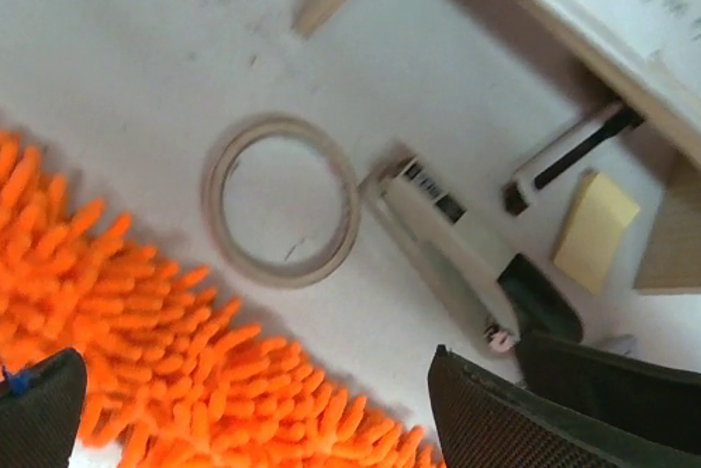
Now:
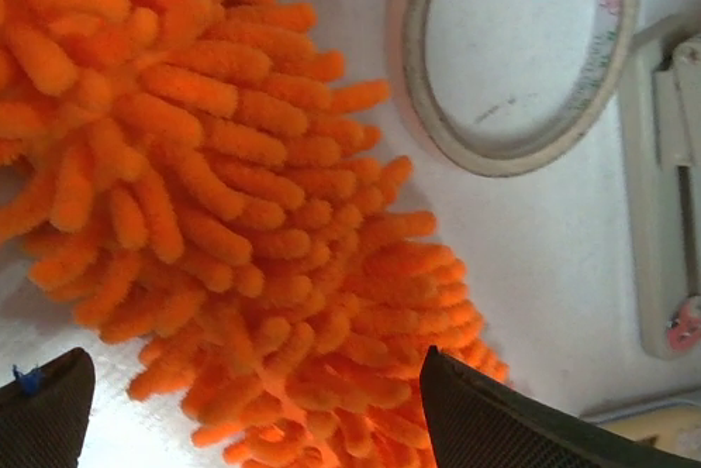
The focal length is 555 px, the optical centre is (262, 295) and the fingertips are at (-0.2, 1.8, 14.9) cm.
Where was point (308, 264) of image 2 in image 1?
[186, 371]
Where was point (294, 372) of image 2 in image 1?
[209, 434]
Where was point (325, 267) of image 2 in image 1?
[197, 369]
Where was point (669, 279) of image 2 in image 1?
[468, 310]
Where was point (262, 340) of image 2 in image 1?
[175, 419]
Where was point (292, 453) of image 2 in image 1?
out of view
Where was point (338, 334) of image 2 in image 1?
[220, 404]
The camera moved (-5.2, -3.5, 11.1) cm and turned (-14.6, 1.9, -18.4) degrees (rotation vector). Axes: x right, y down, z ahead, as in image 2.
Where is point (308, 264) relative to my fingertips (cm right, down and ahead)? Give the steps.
In image 1: (186, 371)
Lens distortion: small
Corrected for the turn = (186, 371) rotated by (14.6, -1.9, 18.4) degrees = (170, 200)
Shift in x = 170 - 308 = -138 px
Pixels from centre = 170 - 262 = -92 px
Depth = (focal length * move right - pixels from centre * move ahead) / shift = (555 * (-5.2) - (-92) * 11.1) / (-138) = (-2886 - (-1021.2)) / (-138) = -1864.8 / (-138) = 13.5 cm
Right of the camera = (x - centre x) * depth / focal length = (308 - 262) * 13.5 / 555 = 1.1 cm
Down from the camera = (y - centre y) * depth / focal length = (264 - 295) * 13.5 / 555 = -0.8 cm
From the fingertips = (right, down, depth) - fingertips = (1.1, -0.8, 13.5) - (-0.2, 1.8, 14.9) = (1.3, -2.6, -1.4) cm
Is that point where the fingertips would close? no
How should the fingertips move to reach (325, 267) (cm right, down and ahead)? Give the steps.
In image 1: (197, 369)
Lens distortion: small
Corrected for the turn = (197, 369) rotated by (14.6, -1.9, 18.4) degrees = (181, 202)
Shift in x = 181 - 325 = -144 px
Pixels from centre = 181 - 262 = -81 px
Depth = (focal length * move right - pixels from centre * move ahead) / shift = (555 * (-5.2) - (-81) * 11.1) / (-144) = (-2886 - (-899.1)) / (-144) = -1986.9 / (-144) = 13.8 cm
Right of the camera = (x - centre x) * depth / focal length = (325 - 262) * 13.8 / 555 = 1.6 cm
Down from the camera = (y - centre y) * depth / focal length = (267 - 295) * 13.8 / 555 = -0.7 cm
From the fingertips = (right, down, depth) - fingertips = (1.6, -0.7, 13.8) - (-0.2, 1.8, 14.9) = (1.8, -2.5, -1.1) cm
Is that point where the fingertips would close? no
